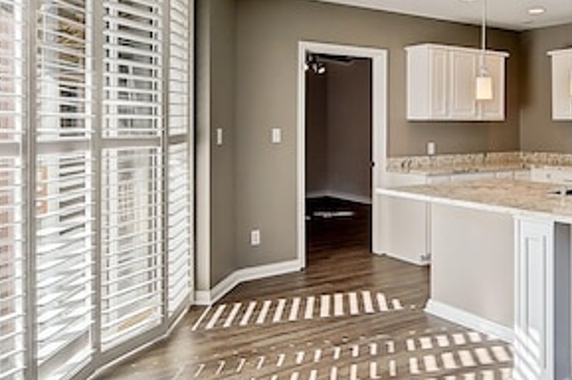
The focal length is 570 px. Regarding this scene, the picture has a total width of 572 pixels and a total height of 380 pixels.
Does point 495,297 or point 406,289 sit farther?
point 406,289

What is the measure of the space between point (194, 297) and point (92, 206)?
5.44ft

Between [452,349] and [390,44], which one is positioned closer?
[452,349]

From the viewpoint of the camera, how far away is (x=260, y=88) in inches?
196

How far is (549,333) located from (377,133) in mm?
3368

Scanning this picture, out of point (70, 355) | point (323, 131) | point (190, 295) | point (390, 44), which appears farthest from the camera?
point (323, 131)

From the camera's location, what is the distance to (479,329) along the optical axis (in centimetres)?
382

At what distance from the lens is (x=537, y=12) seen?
564cm

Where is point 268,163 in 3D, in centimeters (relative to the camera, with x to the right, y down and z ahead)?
(-14, -25, 510)

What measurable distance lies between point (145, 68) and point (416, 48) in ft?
10.7

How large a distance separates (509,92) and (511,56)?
438 mm

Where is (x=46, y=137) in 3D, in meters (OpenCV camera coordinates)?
(-1.07, -0.25, 2.71)

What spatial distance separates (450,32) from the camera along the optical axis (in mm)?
6226

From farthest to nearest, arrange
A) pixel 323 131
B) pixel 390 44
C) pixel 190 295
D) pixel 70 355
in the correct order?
pixel 323 131 > pixel 390 44 > pixel 190 295 > pixel 70 355

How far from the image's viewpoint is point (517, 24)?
20.8ft

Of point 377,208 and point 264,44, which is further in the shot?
point 377,208

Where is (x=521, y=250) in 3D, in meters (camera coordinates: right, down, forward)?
(1.22, 0.31, 2.90)

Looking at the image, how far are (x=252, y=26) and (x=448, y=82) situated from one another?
223cm

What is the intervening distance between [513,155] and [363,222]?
2212mm

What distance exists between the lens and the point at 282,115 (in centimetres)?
514

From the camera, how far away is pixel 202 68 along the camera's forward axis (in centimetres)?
435

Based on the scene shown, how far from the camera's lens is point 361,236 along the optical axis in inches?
274

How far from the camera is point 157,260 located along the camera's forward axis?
3750mm
